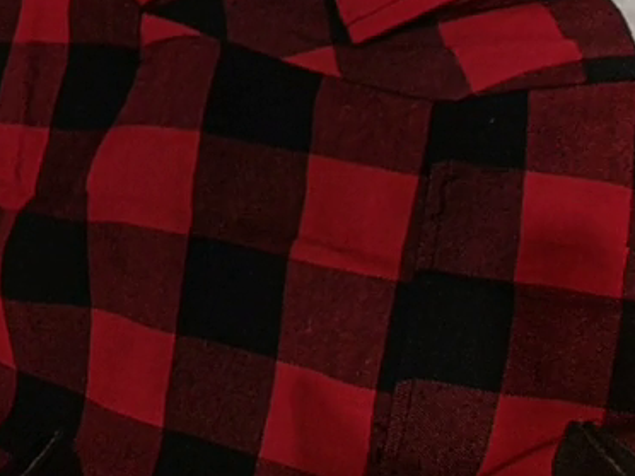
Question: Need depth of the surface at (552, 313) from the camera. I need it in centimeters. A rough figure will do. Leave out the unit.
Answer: 18

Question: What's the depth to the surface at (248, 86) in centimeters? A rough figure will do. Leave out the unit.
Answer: 20

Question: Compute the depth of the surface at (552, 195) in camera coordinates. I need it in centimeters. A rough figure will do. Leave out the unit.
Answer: 18

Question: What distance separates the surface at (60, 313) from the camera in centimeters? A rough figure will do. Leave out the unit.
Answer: 22

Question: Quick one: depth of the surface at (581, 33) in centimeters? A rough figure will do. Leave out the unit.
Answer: 17

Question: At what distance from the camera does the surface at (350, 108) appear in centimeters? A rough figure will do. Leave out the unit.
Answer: 19

